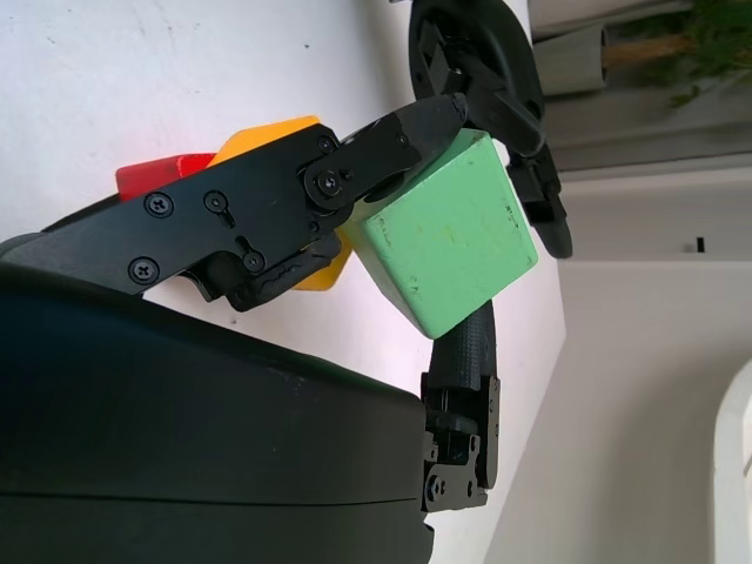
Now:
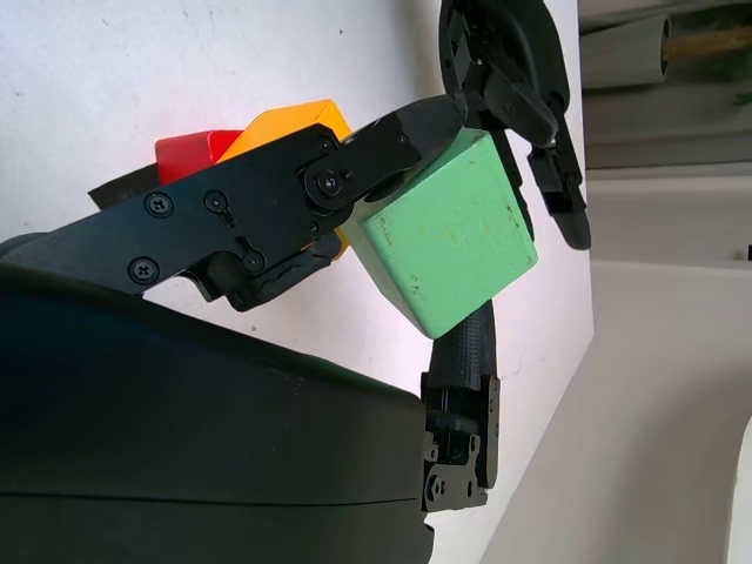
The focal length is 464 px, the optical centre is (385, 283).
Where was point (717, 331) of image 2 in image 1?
[679, 323]
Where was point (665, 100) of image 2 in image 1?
[608, 105]
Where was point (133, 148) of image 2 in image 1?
[90, 178]
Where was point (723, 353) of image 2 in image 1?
[686, 343]
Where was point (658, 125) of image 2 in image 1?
[604, 128]
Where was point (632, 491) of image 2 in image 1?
[617, 488]
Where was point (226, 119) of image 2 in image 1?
[193, 143]
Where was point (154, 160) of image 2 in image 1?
[115, 190]
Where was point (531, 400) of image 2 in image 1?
[514, 407]
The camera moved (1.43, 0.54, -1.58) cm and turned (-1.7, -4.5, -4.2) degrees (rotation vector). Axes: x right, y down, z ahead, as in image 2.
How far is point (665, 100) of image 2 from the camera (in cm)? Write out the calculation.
Match in image 1: (608, 105)
Lens distortion: small
With the camera's turn undone = (608, 105) rotated by (1.7, 4.5, 4.2) degrees = (672, 100)
Disparity in x = 672 − 665 = 7 px, too small to triangulate
Depth ≈ 173.5 cm
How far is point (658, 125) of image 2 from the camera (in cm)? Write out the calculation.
Match in image 1: (604, 128)
Lens distortion: small
With the camera's turn undone = (604, 128) rotated by (1.7, 4.5, 4.2) degrees = (665, 124)
Disparity in x = 665 − 658 = 7 px, too small to triangulate
Depth ≈ 179.2 cm
